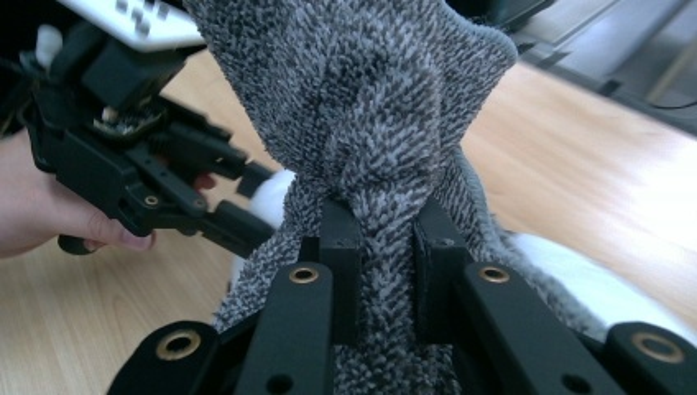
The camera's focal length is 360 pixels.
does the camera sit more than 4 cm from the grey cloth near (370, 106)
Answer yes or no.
Yes.
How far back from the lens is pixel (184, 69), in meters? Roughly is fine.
0.44 m.
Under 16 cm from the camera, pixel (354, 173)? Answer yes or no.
Yes.
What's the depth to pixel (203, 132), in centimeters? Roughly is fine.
22 cm.
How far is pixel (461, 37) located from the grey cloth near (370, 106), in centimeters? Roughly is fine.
3 cm.
